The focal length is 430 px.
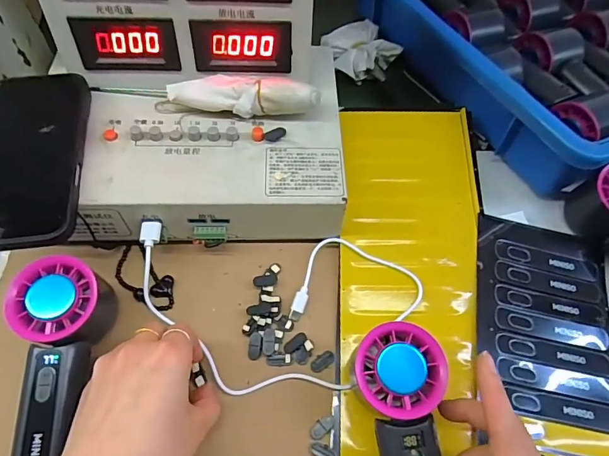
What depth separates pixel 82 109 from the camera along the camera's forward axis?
0.355m

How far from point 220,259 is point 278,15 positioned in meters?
0.199

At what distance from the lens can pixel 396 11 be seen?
46.1 cm

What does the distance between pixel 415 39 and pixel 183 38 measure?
249 millimetres

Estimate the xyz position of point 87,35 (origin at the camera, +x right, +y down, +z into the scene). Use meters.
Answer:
(-0.169, -0.149, 0.333)

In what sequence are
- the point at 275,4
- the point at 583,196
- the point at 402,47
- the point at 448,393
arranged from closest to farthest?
the point at 448,393 < the point at 275,4 < the point at 583,196 < the point at 402,47

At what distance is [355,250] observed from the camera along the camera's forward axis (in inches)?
13.97

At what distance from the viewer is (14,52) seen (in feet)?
1.166

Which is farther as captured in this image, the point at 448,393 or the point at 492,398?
the point at 448,393

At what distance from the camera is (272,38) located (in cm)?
34.1

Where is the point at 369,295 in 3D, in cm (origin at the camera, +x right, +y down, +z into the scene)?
(5.1, 5.3, 33.8)

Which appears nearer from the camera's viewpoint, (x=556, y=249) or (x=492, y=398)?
(x=492, y=398)

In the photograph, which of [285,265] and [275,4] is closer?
[275,4]

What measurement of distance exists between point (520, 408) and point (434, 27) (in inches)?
13.66

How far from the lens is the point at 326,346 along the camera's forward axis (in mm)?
328

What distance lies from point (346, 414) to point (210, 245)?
177mm

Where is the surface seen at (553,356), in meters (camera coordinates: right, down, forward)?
(0.189, 0.097, 0.326)

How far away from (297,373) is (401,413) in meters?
0.086

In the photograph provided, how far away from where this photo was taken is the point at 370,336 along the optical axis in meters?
0.280

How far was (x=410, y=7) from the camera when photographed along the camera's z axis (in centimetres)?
44.2

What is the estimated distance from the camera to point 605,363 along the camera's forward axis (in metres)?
0.328

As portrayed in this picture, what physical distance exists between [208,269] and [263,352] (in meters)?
0.083

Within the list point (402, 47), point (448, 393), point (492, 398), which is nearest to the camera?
point (492, 398)
